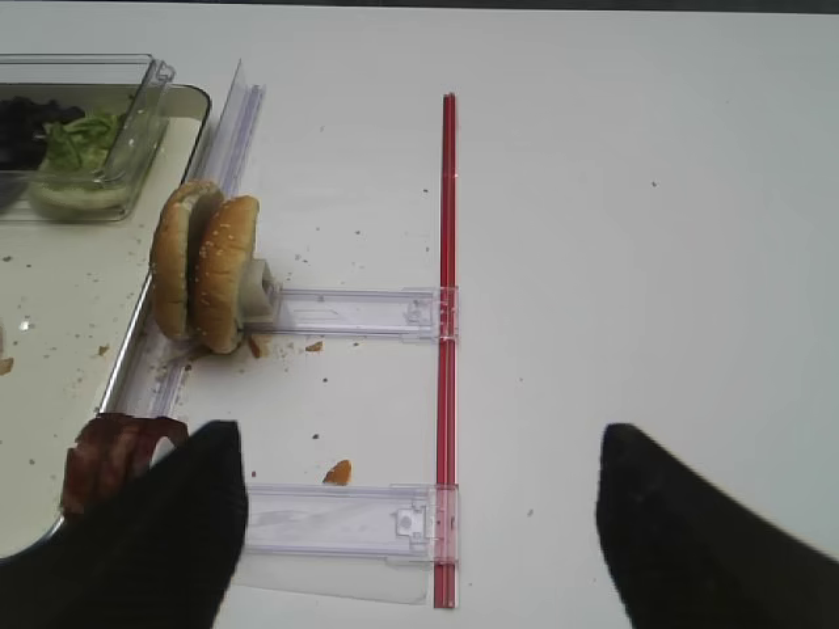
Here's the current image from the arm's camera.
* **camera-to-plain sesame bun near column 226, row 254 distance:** 33.9 cm
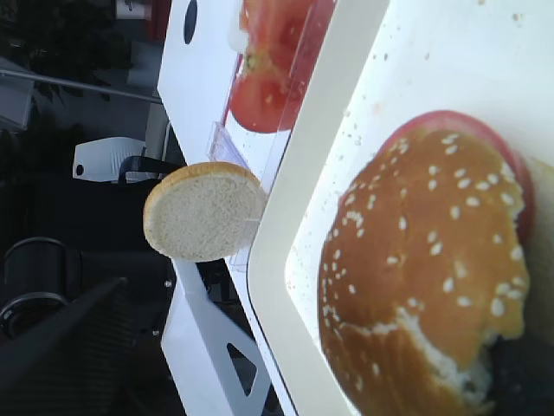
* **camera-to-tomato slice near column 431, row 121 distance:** 14.7 cm
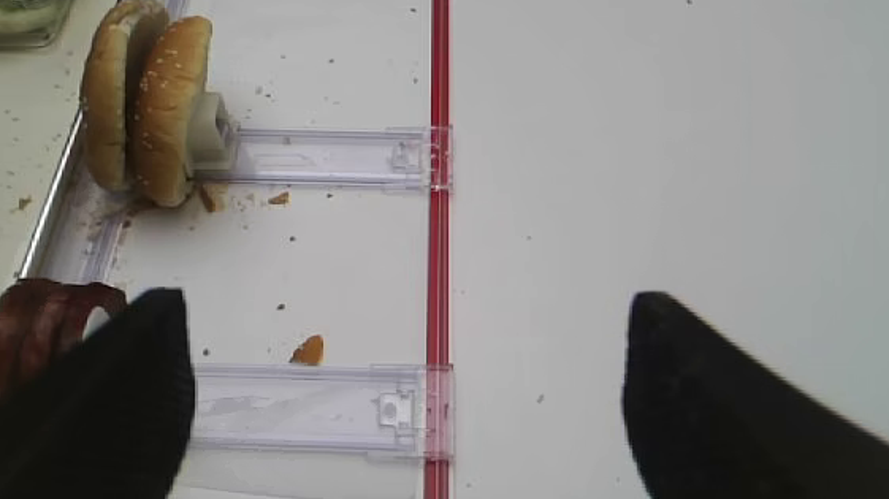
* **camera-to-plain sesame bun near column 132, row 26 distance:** 34.5 cm
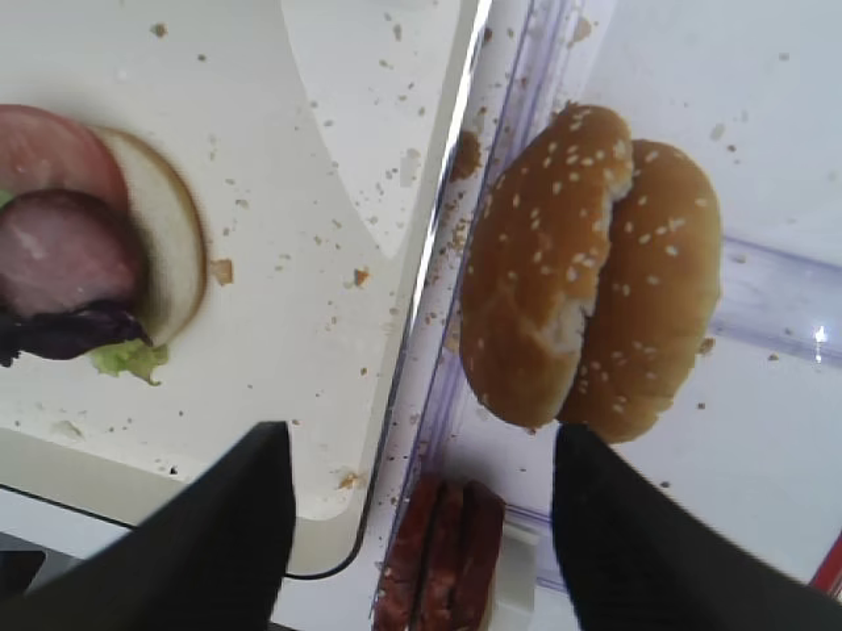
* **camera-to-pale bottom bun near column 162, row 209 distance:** 23.6 cm
